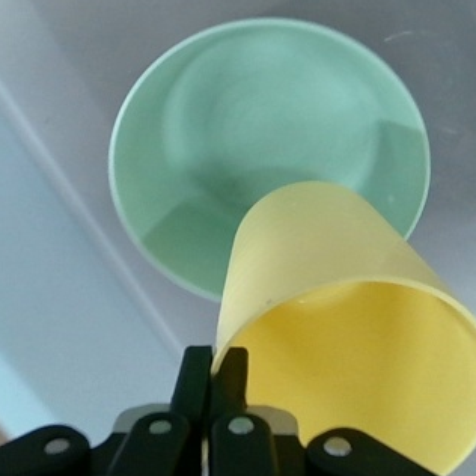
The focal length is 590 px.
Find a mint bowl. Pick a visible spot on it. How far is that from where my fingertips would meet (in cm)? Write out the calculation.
Where the fingertips would meet: at (215, 380), depth ~ 16.4 cm
Mint bowl: at (270, 146), depth ~ 26.4 cm
Forward = object depth - fingertip depth = 26.4 - 16.4 = 10.0 cm
Right of the fingertips ~ 1.9 cm
Down from the fingertips ~ -6.8 cm
Distance = sqrt(forward**2 + right**2 + down**2) = sqrt(10.0**2 + 1.9**2 + (-6.8)**2) = 12.2 cm
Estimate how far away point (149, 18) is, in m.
0.244
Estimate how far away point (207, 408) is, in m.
0.130
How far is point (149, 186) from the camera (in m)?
0.253
